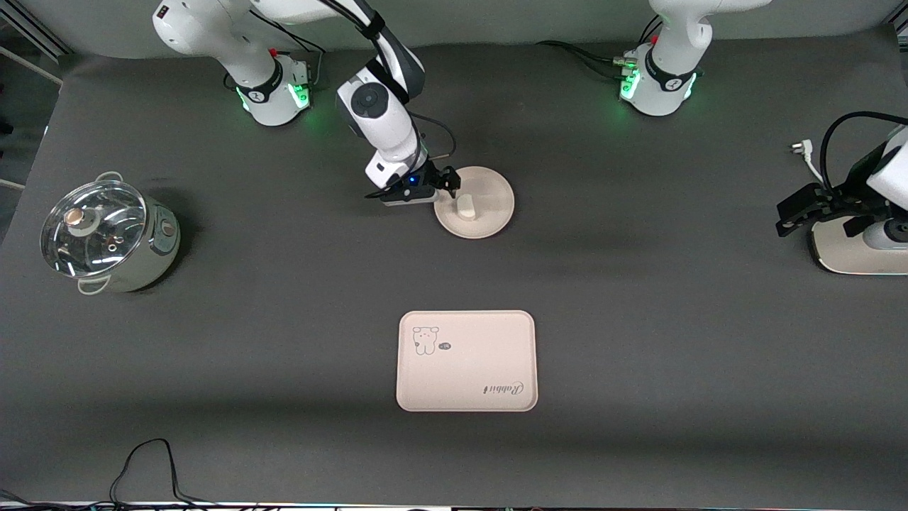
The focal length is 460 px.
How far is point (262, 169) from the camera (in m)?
1.223
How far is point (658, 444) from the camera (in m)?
0.947
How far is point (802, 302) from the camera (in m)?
1.034
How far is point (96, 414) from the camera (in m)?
1.024
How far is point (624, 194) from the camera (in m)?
1.150
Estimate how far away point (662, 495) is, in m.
0.915
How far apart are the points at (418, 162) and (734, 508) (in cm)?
91.3
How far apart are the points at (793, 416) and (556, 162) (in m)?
0.757
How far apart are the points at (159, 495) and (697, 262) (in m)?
1.278
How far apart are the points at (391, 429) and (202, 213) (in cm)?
72.6
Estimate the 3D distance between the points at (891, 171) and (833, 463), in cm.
77.4
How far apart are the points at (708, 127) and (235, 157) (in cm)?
125.2
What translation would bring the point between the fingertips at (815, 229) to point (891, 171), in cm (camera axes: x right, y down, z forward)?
-8.1, -4.3, -19.5
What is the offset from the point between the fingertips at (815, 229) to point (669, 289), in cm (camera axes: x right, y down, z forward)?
0.3, 11.2, 43.2
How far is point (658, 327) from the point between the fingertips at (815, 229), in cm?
44.9
